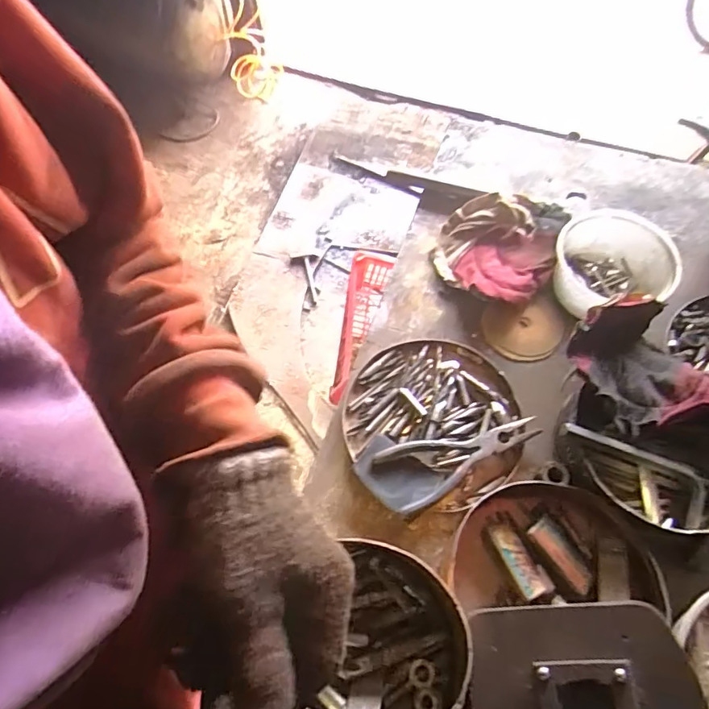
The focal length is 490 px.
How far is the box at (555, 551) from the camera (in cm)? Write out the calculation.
Edge pixels: (535, 521), (587, 597)
True size ≈ 9.3 cm
Size in the image = sqrt((587 - 535)^2 + (597 - 521)^2) = 92 px
Depth = focal length * true size / size in the image = 490 * 9.3 / 92 = 49.5 cm
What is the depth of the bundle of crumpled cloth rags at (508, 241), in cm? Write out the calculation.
Edge pixels: (440, 228), (553, 267)
True size ≈ 16.4 cm
Size in the image = sqrt((553 - 440)^2 + (267 - 228)^2) = 120 px
Depth = focal length * true size / size in the image = 490 * 16.4 / 120 = 67.0 cm
